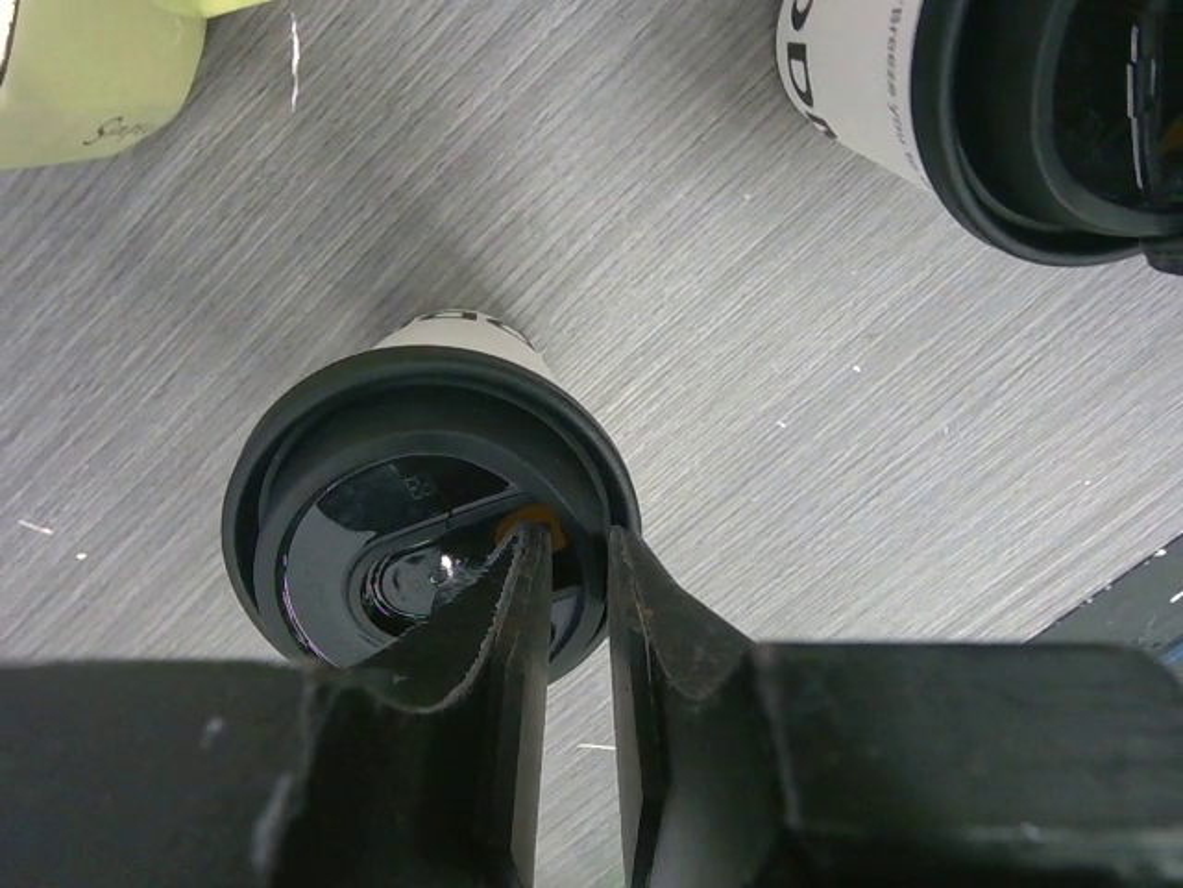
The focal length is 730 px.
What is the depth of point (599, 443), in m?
0.153
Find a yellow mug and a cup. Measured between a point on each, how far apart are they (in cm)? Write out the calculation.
Yellow mug: pixel (97, 73), depth ≈ 13.9 cm
Cup: pixel (392, 470), depth ≈ 13.9 cm
Difference in the image plane ≈ 9.6 cm
Depth difference = 13.9 - 13.9 = 0.0 cm
Straight-line distance = sqrt(difference in the image plane^2 + depth difference^2) = sqrt(9.6^2 + 0.0^2) = 9.6 cm
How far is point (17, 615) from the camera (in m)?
0.270
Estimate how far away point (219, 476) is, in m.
0.259
